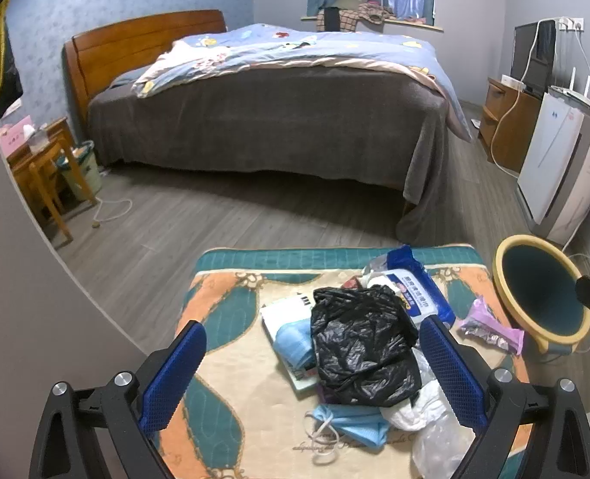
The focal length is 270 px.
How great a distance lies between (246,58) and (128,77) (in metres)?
1.039

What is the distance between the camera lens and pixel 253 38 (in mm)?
1633

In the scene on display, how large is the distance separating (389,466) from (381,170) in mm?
703

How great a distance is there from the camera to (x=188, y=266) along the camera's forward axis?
30.14 inches

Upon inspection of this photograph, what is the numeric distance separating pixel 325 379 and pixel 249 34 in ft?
7.710

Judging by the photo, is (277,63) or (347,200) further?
(347,200)

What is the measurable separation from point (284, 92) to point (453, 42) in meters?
2.668

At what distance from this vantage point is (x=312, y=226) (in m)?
0.860

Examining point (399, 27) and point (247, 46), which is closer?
point (247, 46)

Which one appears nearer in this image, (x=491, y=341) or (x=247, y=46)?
(x=491, y=341)

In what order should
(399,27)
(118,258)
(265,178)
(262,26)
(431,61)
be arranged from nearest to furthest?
(431,61), (118,258), (265,178), (262,26), (399,27)

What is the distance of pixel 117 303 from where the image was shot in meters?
0.671

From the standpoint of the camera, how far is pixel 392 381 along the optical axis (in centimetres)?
22.7

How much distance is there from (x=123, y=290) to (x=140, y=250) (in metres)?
0.173

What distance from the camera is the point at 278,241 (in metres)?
0.820

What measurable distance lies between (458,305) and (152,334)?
696 millimetres

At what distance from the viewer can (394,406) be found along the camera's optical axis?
0.218 meters

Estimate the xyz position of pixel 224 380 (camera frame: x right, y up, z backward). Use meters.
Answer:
(-0.093, -0.180, -0.299)

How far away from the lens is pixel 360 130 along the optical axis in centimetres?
68.4

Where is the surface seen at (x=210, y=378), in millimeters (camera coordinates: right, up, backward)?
(-113, -179, -301)

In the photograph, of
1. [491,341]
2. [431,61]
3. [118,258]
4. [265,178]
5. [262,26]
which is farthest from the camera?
[262,26]

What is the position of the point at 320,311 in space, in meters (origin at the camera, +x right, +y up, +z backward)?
(0.028, -0.081, -0.288)

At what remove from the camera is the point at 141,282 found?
0.729 metres
